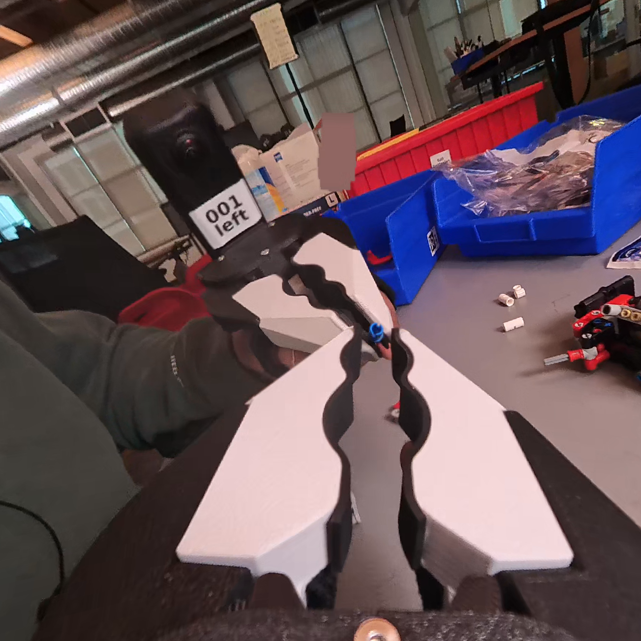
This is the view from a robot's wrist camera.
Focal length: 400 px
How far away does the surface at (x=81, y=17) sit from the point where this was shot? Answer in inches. 201.4 in.
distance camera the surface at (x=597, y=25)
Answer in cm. 456.8 cm.
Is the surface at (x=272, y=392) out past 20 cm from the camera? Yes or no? No.
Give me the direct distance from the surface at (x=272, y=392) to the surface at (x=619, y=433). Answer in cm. 19.4 cm.
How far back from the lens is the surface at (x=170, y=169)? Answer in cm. 23.7 cm.
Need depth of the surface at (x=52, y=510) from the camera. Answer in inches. 10.0 in.
